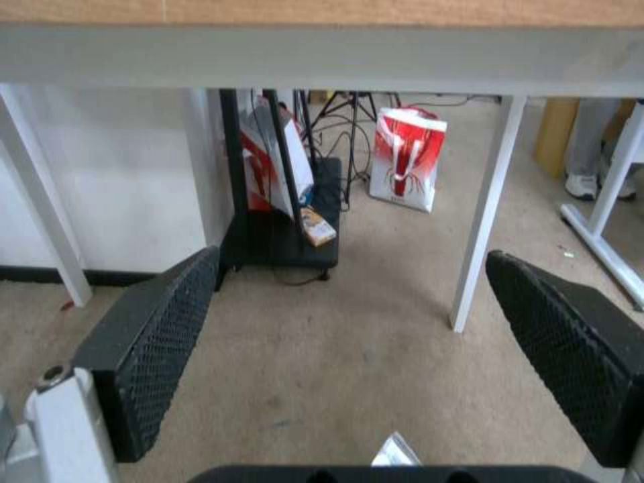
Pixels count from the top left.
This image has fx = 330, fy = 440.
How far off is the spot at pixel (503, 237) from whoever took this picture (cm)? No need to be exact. 136
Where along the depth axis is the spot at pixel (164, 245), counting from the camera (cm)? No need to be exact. 105
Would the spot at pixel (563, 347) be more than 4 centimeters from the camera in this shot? Yep.
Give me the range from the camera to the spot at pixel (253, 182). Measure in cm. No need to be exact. 125
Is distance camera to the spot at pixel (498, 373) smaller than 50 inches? Yep.
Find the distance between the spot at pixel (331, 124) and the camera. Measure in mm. 2195
